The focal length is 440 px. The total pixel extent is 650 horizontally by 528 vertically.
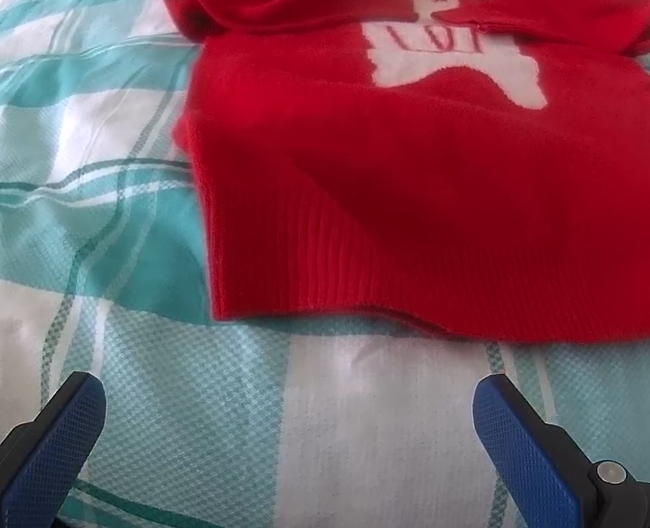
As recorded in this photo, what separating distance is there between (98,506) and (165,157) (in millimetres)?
174

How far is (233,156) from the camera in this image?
6.31 inches

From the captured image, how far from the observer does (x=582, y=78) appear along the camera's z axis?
0.250m

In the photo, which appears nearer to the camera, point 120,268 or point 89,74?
point 120,268

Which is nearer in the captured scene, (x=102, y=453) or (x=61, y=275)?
(x=102, y=453)

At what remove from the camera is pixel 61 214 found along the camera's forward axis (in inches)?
7.64

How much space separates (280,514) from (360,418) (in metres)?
0.042

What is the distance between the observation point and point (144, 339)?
152 mm

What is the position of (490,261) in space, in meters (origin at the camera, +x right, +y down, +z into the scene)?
(0.067, -0.001, 0.171)

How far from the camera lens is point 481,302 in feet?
0.529

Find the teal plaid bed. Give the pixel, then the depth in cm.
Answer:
(20,175), 23.5 cm

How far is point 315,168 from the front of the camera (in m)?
0.176

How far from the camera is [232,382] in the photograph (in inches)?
5.74

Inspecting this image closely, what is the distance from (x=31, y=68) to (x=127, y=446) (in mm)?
343

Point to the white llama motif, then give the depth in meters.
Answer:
(457, 54), 0.260 meters

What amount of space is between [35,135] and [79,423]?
9.82 inches

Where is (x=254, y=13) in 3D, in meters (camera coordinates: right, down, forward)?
(-0.049, -0.181, 0.282)

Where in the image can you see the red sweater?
(464, 161)

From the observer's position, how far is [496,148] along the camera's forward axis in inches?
7.55
